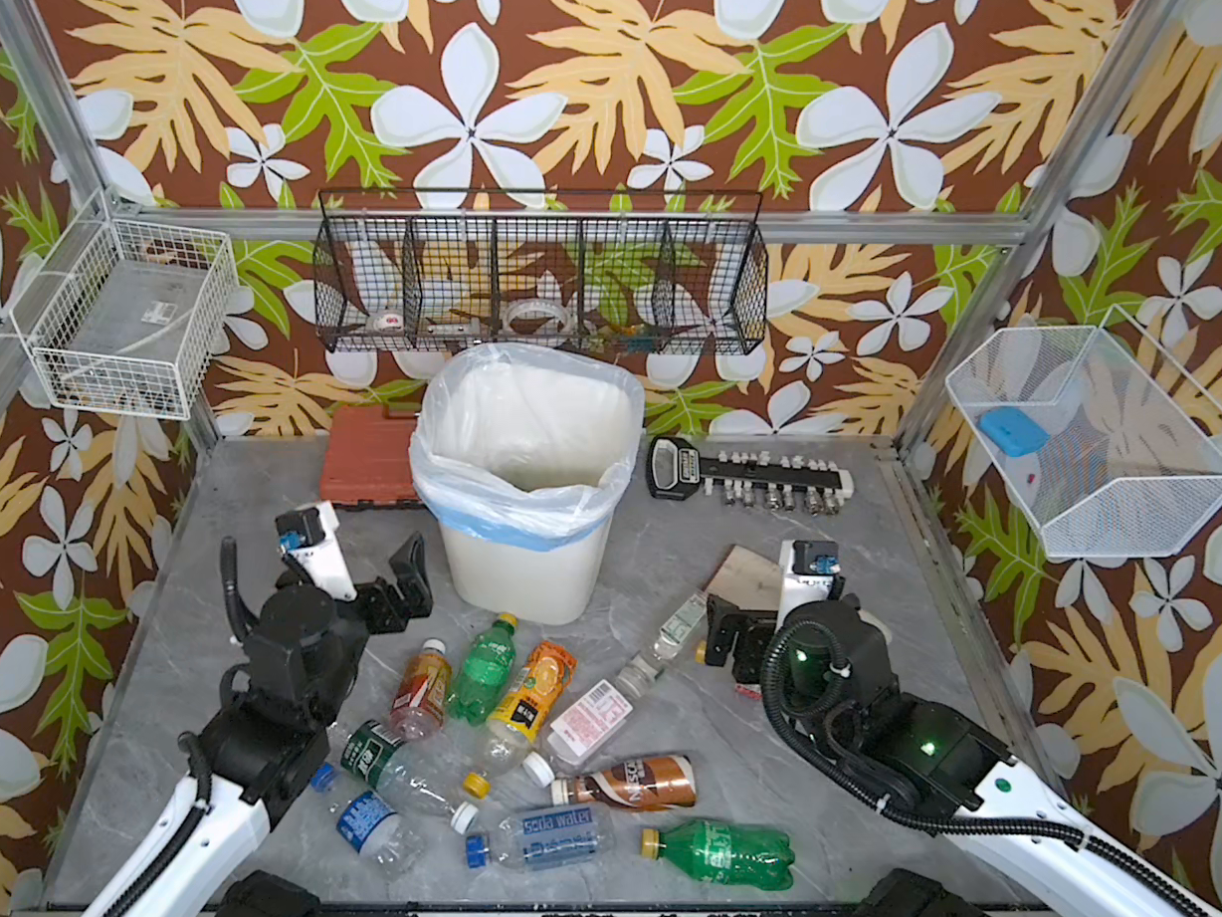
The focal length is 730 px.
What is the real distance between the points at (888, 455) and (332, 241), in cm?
95.5
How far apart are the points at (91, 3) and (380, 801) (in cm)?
90.8
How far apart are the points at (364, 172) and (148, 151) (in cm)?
26.0
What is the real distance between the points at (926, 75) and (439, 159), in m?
0.563
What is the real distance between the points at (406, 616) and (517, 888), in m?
0.357
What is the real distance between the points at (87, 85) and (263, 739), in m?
0.780
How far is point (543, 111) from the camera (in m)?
0.845
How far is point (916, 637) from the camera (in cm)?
100.0
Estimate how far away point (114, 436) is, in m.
0.994
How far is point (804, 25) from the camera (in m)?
0.779
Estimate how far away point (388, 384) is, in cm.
117.5
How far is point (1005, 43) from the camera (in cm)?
79.6
